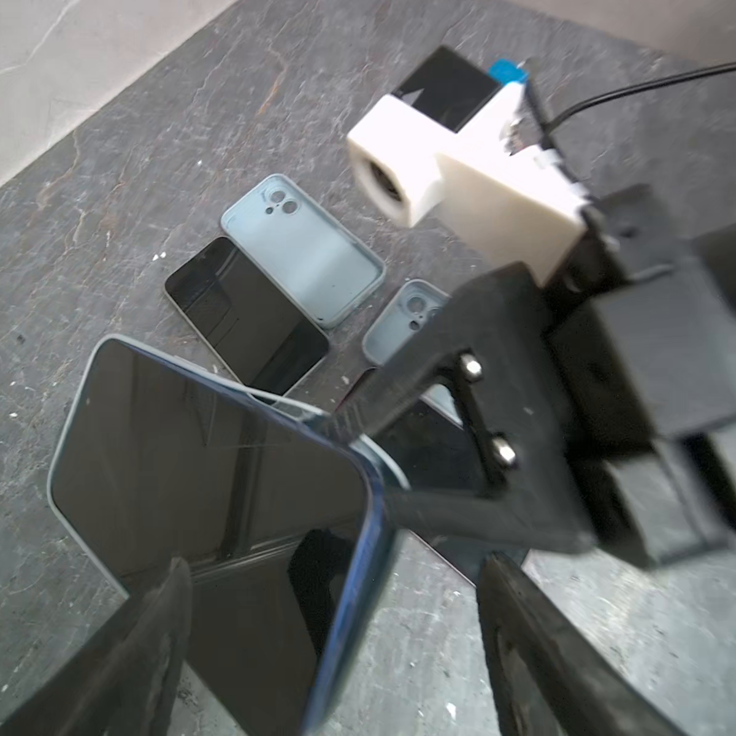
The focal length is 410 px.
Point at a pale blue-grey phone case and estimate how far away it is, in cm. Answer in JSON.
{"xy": [292, 238], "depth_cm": 36.2}
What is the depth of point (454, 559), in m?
0.250
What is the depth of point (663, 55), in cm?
41.3
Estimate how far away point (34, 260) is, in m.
0.388
